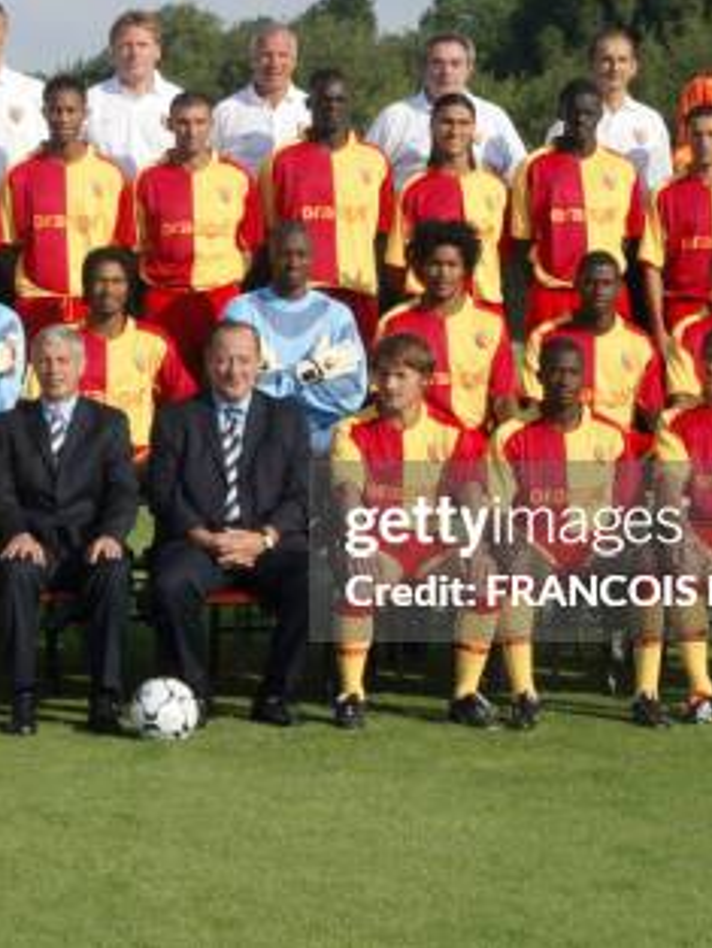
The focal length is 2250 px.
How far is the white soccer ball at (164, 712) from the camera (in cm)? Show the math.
Edges: (127, 710), (200, 709)
Physical size ≈ 24.6 cm
Size in pixels = √((200 − 127)² + (710 − 709)²) = 73 px
Distance = focal length × physical size ÷ size in pixels = 2250 × 24.6 ÷ 73 = 758.2 cm
